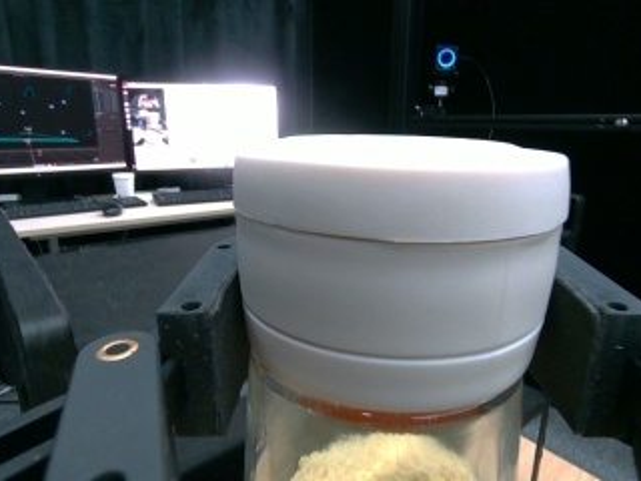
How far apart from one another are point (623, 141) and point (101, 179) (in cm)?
187.4

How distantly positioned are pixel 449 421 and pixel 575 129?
1199 millimetres

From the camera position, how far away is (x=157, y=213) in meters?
1.59

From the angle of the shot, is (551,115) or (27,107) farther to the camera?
(27,107)

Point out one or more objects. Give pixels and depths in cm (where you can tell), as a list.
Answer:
- lid (401, 249): 6.0 cm
- glass (385, 459)

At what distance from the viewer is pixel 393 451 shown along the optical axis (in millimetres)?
69

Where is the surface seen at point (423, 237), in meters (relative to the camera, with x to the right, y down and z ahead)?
(0.014, 0.000, 0.059)

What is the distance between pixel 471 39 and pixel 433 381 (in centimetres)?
149.5

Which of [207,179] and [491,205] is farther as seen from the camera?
[207,179]

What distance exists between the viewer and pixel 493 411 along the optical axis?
73 millimetres

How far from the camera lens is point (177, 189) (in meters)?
2.04

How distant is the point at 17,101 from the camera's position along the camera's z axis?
5.186 feet

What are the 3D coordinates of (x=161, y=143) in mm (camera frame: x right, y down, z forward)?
(-682, -418, 1899)

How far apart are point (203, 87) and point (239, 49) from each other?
388mm

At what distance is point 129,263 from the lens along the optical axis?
0.28 m

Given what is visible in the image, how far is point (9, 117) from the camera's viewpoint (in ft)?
5.16

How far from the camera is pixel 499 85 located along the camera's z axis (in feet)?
4.22

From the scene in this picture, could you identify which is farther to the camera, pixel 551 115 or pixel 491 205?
pixel 551 115
